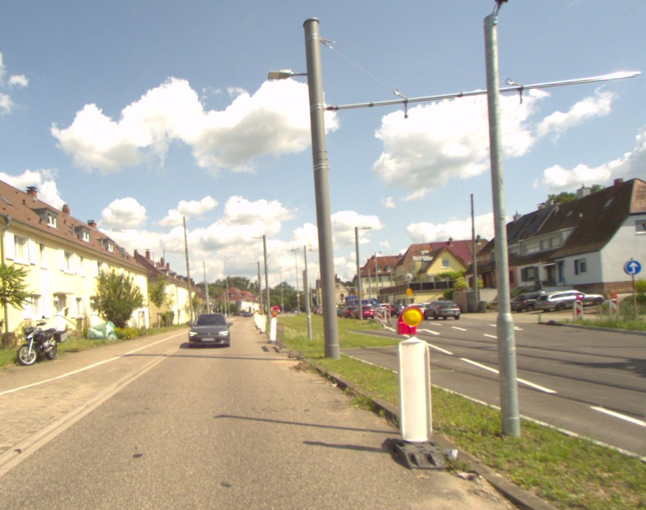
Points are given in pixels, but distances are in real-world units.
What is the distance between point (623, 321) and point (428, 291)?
4716cm

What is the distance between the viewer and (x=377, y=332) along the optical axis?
86.6 ft

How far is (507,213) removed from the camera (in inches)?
206

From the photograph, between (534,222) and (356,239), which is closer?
(356,239)

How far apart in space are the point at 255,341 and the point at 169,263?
56426 millimetres

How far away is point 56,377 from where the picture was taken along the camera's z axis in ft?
31.8

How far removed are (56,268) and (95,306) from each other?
3.65 metres

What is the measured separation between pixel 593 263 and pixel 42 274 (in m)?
43.3

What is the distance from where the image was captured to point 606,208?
46.6m

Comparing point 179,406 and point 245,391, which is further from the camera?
point 245,391

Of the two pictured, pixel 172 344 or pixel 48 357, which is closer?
pixel 48 357

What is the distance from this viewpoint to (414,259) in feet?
272

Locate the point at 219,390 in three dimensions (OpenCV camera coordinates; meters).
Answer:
(-2.17, 2.79, 8.43)

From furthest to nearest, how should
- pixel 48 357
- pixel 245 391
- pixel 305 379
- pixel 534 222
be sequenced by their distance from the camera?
pixel 534 222
pixel 48 357
pixel 305 379
pixel 245 391

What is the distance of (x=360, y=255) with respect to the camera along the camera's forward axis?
41650mm

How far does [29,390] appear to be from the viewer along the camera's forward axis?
26.1 feet

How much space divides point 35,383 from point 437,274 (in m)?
70.2

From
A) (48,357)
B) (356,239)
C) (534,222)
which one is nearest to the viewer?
(48,357)

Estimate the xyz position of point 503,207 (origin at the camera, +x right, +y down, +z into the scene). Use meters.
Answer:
(1.74, -0.44, 5.22)

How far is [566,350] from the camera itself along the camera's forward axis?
15.1 meters

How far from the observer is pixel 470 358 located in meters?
13.7

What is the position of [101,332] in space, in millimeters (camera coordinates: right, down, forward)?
(-12743, 4327, 22169)

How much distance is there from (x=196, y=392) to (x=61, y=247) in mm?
20456
